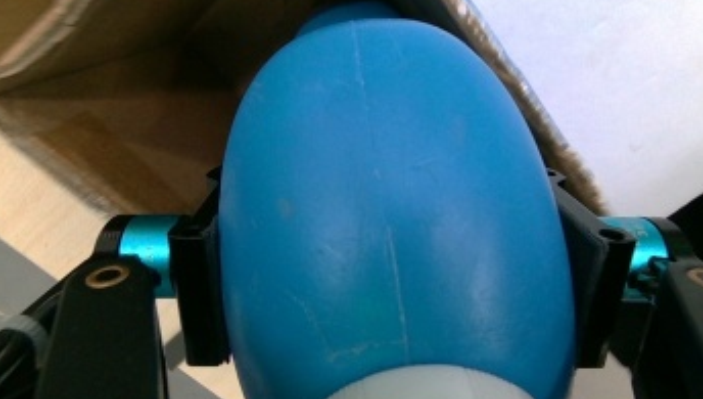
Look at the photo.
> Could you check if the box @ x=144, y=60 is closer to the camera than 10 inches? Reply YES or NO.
YES.
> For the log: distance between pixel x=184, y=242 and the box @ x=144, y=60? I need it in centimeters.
approx 13.7 centimeters
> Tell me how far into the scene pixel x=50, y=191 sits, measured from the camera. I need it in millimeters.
287 millimeters.
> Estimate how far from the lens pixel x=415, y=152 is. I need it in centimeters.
Maybe 7.2 centimeters.
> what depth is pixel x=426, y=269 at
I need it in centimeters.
Looks like 6.8 centimeters.
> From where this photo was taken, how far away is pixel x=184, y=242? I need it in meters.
It's about 0.077 meters away.
